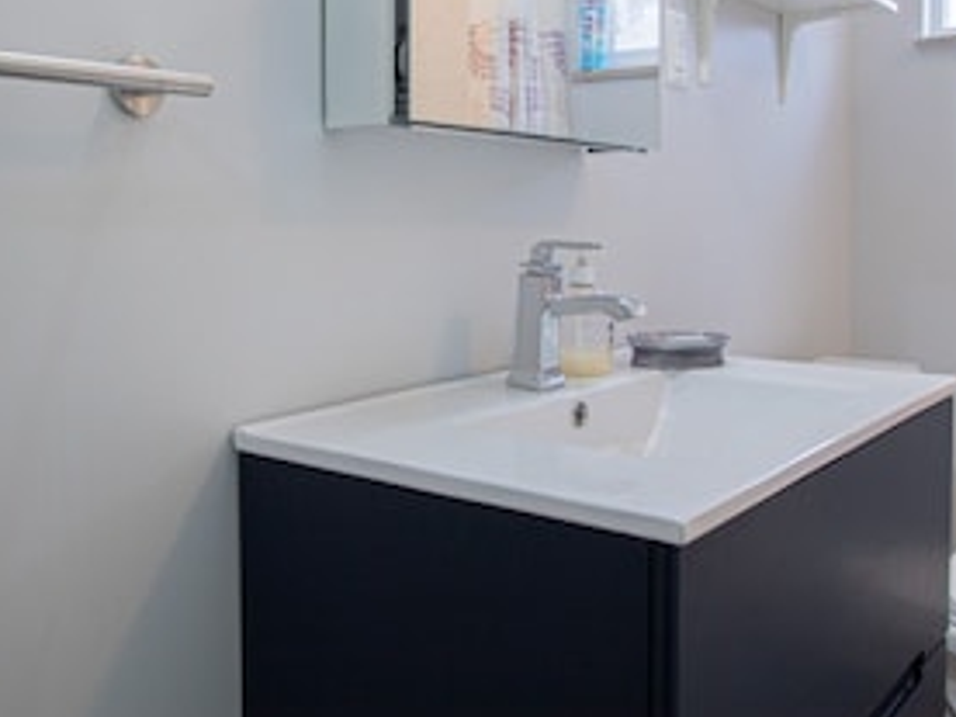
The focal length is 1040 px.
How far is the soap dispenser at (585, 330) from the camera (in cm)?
138.2
